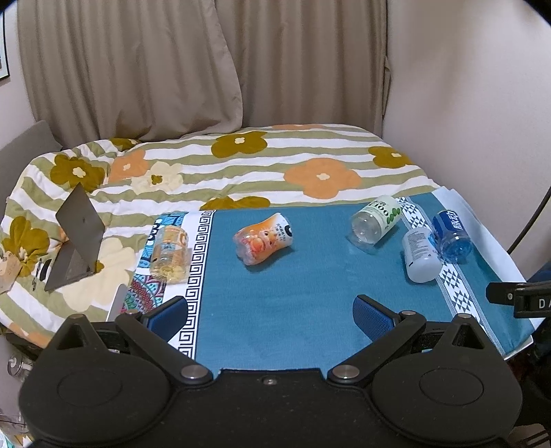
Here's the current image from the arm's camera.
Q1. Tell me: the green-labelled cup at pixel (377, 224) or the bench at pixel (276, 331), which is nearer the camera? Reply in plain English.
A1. Should be the bench.

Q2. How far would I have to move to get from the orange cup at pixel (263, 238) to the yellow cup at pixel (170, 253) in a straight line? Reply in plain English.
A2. approx 0.142 m

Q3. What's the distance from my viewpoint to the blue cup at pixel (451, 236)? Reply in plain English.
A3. The camera is 0.367 m from the blue cup at pixel (451, 236).

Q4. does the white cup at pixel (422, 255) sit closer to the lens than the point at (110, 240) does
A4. Yes.

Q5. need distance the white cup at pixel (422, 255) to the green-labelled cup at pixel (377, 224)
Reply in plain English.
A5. The distance is about 0.093 m.

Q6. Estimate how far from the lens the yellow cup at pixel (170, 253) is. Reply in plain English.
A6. About 0.363 m from the camera.

